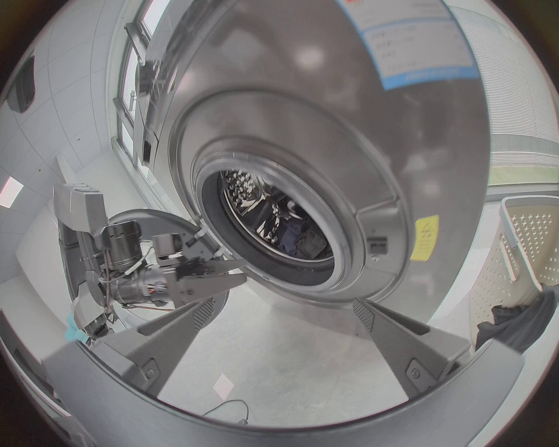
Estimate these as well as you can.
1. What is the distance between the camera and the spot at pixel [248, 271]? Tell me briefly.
Looks like 45.1 centimetres.
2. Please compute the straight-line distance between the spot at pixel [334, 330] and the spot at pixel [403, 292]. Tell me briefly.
About 41.8 centimetres, straight-line.
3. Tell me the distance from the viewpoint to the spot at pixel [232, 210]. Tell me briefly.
39.8 centimetres from the camera.
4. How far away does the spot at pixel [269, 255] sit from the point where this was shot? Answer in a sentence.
That's 42.0 centimetres.
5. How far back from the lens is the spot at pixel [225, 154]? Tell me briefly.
About 16.7 centimetres from the camera.
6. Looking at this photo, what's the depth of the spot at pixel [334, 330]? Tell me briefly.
About 45.7 centimetres from the camera.
